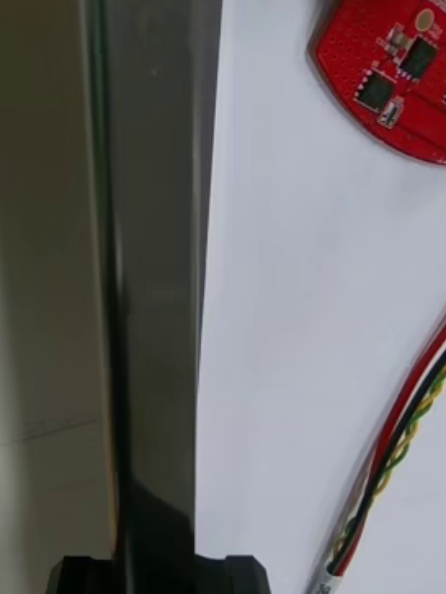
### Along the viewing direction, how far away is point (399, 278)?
14.9 centimeters

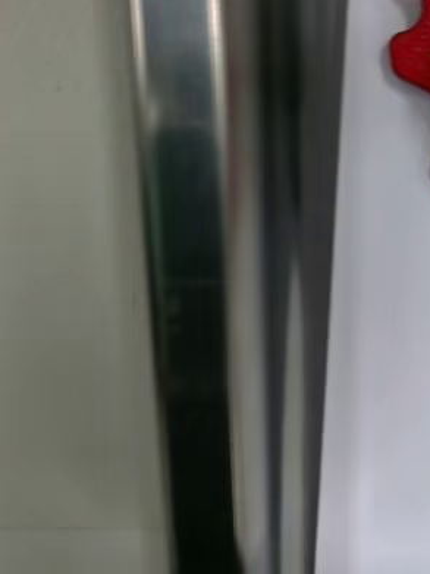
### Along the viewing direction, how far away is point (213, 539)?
8.5 centimeters

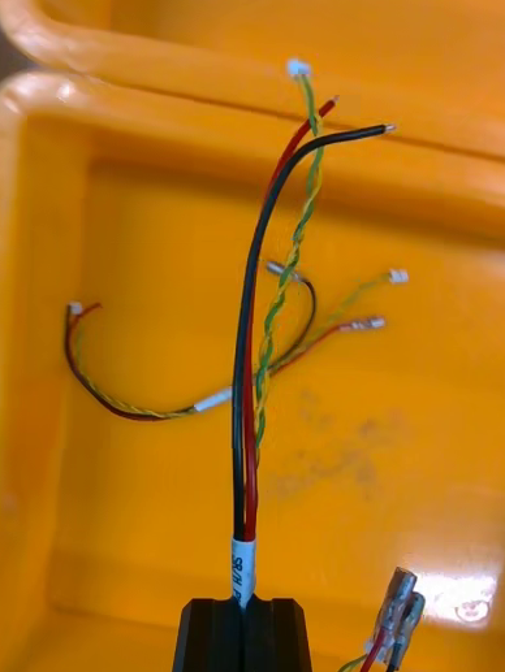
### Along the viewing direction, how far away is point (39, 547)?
28.3 centimeters

